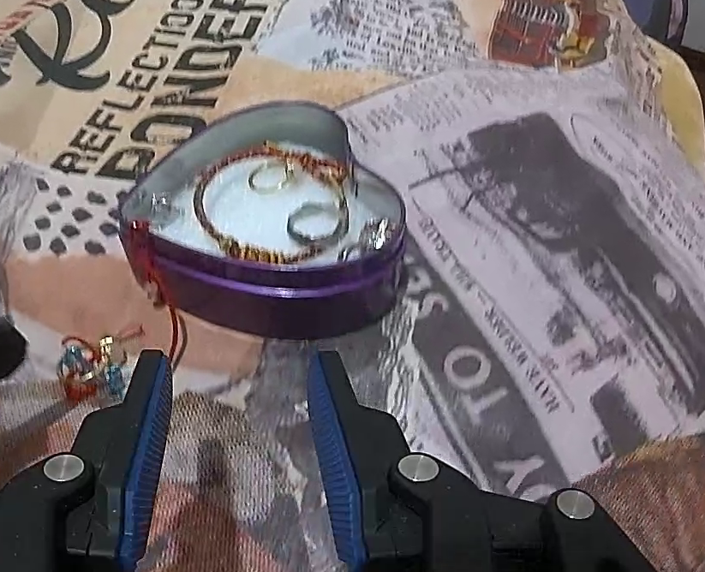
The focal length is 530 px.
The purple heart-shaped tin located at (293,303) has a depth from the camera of 16.6 centimetres.
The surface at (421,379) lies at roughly 17.0 centimetres from the camera.
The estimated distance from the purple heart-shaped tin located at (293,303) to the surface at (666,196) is 20.2 centimetres.
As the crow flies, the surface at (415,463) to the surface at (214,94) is 24.3 centimetres.
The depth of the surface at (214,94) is 26.9 centimetres.
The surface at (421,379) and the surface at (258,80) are 19.1 centimetres apart.
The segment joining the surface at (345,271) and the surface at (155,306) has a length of 7.5 centimetres.
